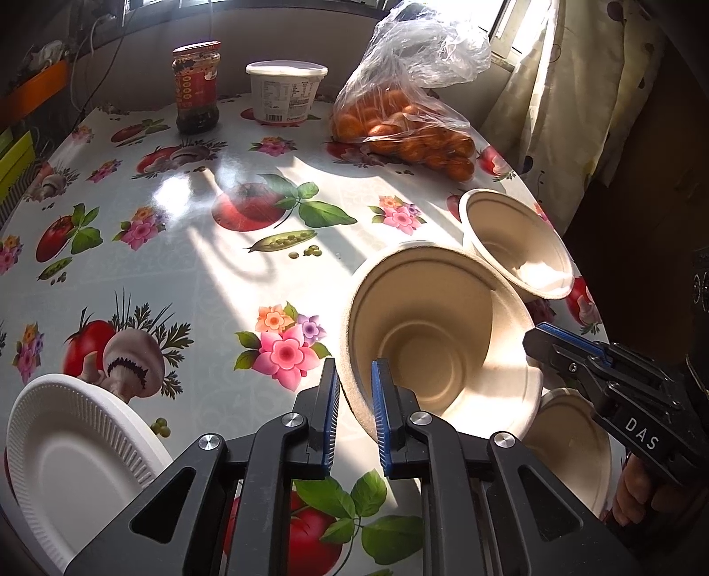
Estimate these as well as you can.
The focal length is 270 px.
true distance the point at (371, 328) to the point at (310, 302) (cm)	5.2
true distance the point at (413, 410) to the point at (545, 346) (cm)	10.1
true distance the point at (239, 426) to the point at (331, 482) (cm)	6.0
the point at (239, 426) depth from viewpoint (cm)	13.2
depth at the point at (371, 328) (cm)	15.3
